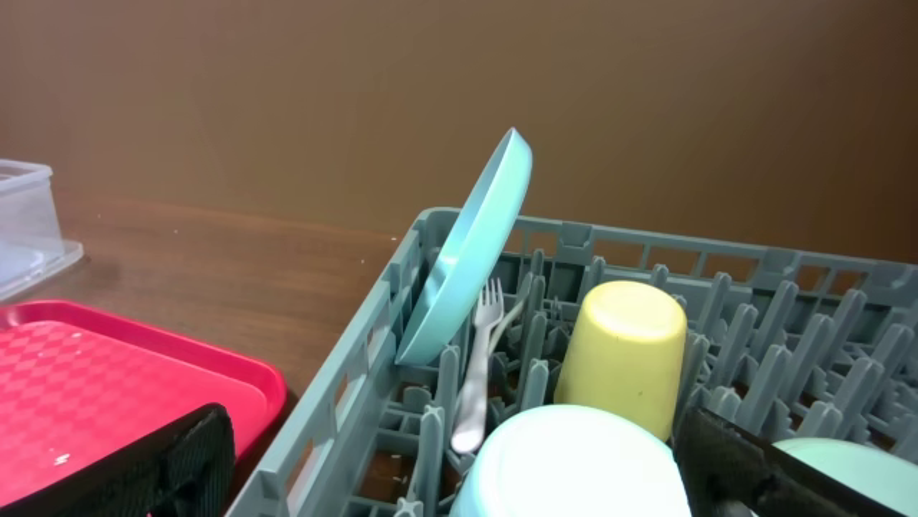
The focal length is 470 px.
end effector to the red tray at (x=103, y=375) axial = 21 cm
end effector to the small yellow cup at (x=623, y=361) axial = 13 cm
the red tray at (x=103, y=375) lateral offset = Left 27 cm
sideways offset of the small yellow cup at (x=623, y=361) from fingertips = Right 9 cm
